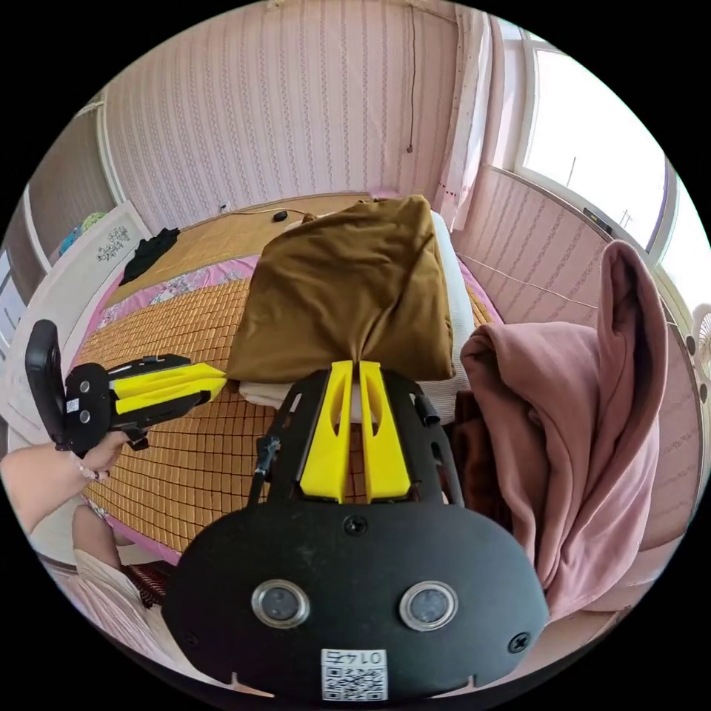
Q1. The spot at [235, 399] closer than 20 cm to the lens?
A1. no

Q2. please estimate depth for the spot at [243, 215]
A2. I'd estimate 115.8 cm.

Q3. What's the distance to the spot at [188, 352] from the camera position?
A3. The depth is 52.6 cm.

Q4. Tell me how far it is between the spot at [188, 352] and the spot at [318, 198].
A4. That's roughly 136.9 cm.

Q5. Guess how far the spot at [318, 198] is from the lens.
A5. Around 122.2 cm.

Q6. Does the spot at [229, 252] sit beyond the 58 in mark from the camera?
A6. no

